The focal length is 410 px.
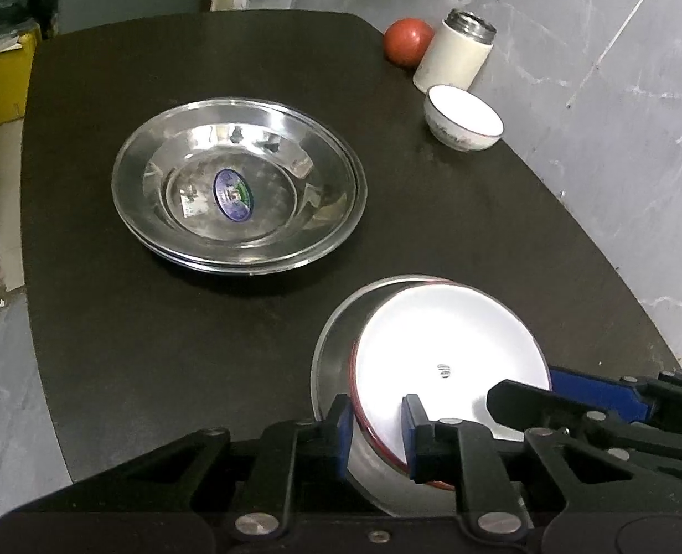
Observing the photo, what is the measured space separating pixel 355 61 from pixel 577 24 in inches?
10.40

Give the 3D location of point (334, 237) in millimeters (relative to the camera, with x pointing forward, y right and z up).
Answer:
(239, -4, 23)

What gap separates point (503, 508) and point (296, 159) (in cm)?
27.1

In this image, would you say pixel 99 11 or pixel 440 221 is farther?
pixel 99 11

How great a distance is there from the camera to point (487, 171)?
390mm

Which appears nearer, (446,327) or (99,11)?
(446,327)

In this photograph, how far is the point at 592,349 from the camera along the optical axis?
0.954 ft

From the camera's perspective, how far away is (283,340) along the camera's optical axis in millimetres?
226

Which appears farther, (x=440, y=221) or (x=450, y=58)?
(x=450, y=58)

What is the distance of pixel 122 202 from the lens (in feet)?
0.677

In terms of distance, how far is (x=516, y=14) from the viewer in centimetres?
37.0

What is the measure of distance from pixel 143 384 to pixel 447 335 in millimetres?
151

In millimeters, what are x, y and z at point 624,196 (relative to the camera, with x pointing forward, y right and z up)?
(343, 285, 88)

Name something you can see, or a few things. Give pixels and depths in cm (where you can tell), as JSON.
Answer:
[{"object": "cream flask", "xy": [455, 54], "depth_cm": 40.2}, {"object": "small white bowl", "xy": [463, 118], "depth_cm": 38.4}, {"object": "dark tabletop", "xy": [98, 311], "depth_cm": 20.2}, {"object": "steel bowl", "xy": [330, 356]}]

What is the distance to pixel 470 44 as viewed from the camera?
388 millimetres

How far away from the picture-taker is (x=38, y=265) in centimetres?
20.4

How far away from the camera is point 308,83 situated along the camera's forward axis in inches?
15.47

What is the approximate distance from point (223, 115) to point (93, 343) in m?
0.184
